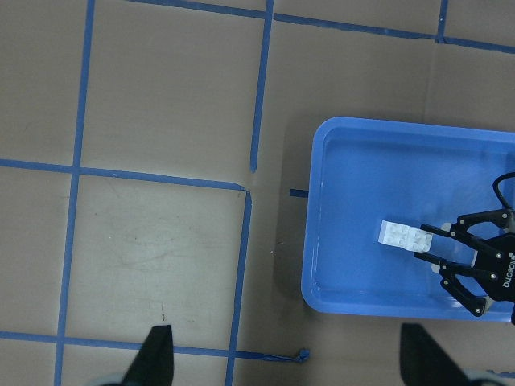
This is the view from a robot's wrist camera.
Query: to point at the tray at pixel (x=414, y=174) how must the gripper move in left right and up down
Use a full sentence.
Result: The lateral and vertical move bringing the gripper in line with the tray is 20.7 cm right and 4.3 cm up.
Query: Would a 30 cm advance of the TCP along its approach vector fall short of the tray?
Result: yes
